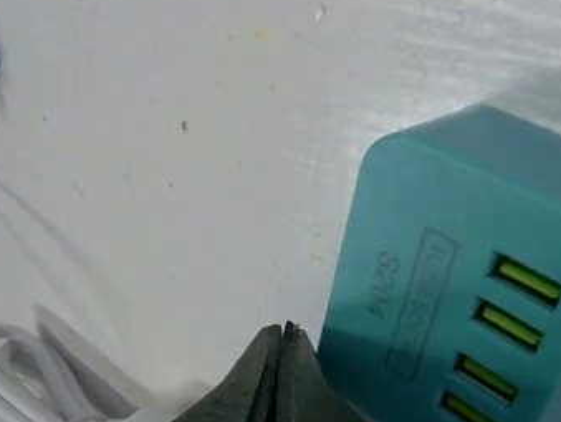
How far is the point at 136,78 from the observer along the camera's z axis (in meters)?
0.21

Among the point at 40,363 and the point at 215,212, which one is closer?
the point at 215,212

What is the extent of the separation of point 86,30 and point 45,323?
0.512ft

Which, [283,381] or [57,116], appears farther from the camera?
[57,116]

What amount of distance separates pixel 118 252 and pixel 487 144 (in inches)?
6.80

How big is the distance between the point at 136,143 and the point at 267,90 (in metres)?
0.07

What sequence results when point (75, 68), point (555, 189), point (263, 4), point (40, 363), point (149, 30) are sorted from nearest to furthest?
point (555, 189), point (263, 4), point (149, 30), point (75, 68), point (40, 363)

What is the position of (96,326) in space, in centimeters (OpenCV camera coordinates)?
(-7.9, 5.0, 28.2)

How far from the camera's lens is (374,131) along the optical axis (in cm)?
15.5

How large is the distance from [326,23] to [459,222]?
0.07m

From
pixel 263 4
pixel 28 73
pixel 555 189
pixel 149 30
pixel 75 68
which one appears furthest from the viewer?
pixel 28 73

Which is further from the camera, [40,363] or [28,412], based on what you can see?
[40,363]

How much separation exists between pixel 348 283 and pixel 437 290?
0.068ft

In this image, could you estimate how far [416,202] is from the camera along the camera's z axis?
0.11 metres

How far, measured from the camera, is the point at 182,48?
19.6 cm

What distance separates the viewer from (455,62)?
13.7 centimetres

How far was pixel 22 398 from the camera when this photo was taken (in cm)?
27.4

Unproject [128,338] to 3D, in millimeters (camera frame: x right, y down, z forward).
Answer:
(-62, 52, 266)

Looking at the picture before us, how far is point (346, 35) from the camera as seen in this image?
155 mm

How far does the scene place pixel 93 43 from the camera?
22.7cm

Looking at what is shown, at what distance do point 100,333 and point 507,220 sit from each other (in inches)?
8.66

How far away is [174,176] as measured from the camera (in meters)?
0.21

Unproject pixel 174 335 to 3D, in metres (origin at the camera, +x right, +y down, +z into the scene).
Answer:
(-0.039, 0.046, 0.241)
